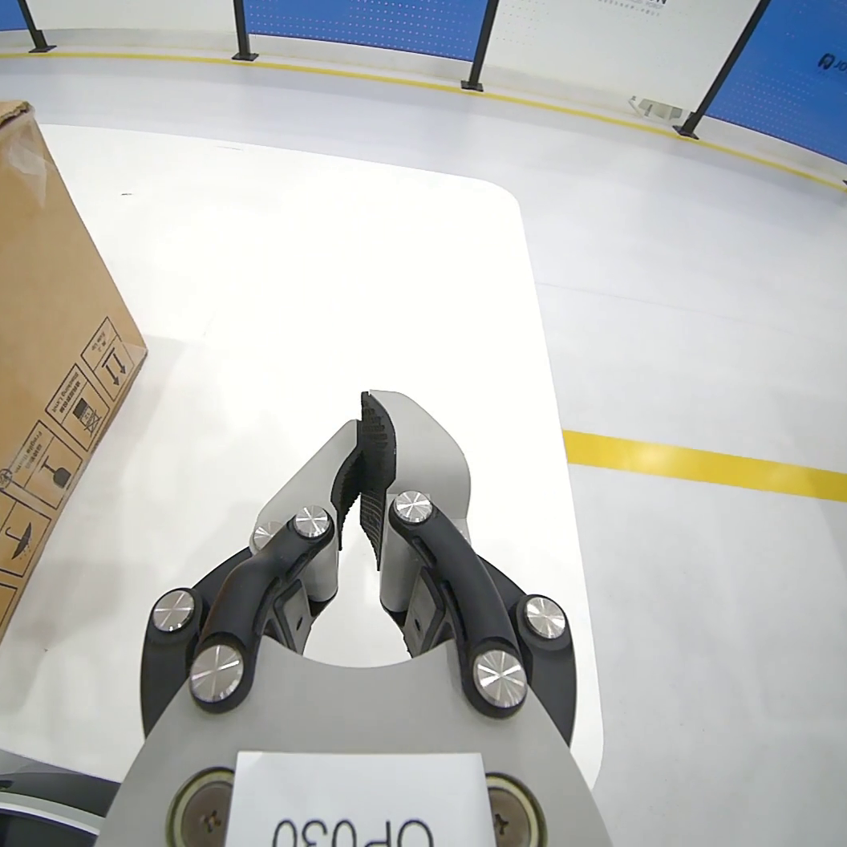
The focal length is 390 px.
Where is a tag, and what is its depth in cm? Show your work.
Pixel: (359, 803)
Opposite edges: (232, 799), (488, 799)
Size in the image = 488 - 232 = 256 px
Physical size ≈ 3.3 cm
Distance from the camera = focal length × physical size / size in the image = 390 × 3.3 / 256 = 5.0 cm
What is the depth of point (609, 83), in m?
2.123
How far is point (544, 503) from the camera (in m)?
0.248
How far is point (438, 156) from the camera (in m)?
1.739
